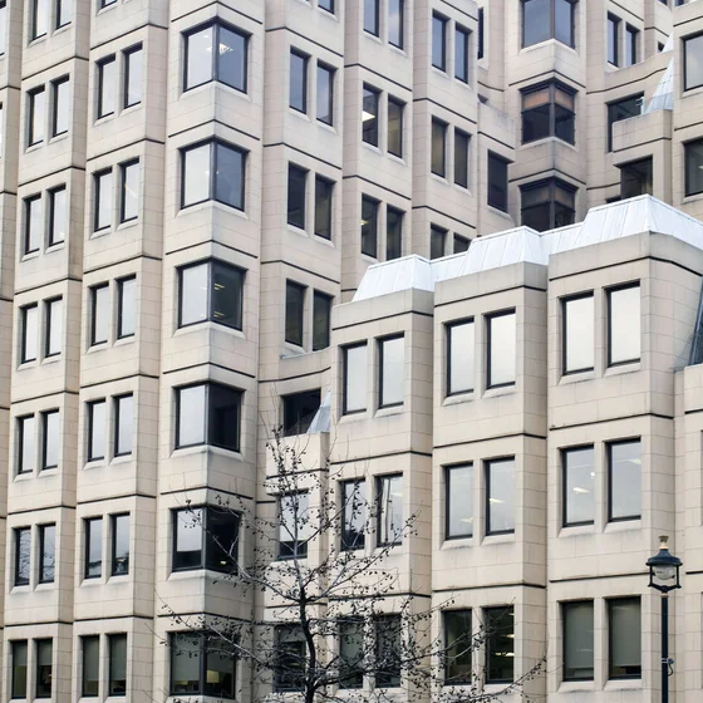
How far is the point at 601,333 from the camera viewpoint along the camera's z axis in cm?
5151

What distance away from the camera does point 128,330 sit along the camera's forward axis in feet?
215

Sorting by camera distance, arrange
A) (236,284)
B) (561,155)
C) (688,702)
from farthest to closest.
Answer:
(561,155), (236,284), (688,702)

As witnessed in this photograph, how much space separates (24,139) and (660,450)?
105 ft

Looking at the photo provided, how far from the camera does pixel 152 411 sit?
64.4 metres

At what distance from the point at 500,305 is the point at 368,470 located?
688 cm

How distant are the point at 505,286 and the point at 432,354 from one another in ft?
12.6

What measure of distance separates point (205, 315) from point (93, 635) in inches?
463

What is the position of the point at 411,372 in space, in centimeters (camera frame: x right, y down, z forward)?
(181, 63, 5634)

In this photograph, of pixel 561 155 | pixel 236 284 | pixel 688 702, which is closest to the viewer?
pixel 688 702

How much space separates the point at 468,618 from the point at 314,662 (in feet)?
37.8

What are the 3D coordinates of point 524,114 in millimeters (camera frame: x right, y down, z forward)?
(7438, -10197, 79922)

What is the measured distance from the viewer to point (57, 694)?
64.6m

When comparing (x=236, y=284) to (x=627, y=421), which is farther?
(x=236, y=284)

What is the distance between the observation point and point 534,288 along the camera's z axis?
53.9 meters

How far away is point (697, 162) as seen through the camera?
68.0m

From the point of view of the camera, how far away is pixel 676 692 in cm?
4878

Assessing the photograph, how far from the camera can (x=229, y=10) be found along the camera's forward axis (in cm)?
6592

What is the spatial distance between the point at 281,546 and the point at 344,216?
1391 cm

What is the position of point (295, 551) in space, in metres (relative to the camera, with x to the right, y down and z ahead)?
(-1.37, 4.89, 45.29)

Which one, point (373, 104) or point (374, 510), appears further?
point (373, 104)

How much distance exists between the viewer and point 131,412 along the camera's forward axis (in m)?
64.7

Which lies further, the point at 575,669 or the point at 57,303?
the point at 57,303
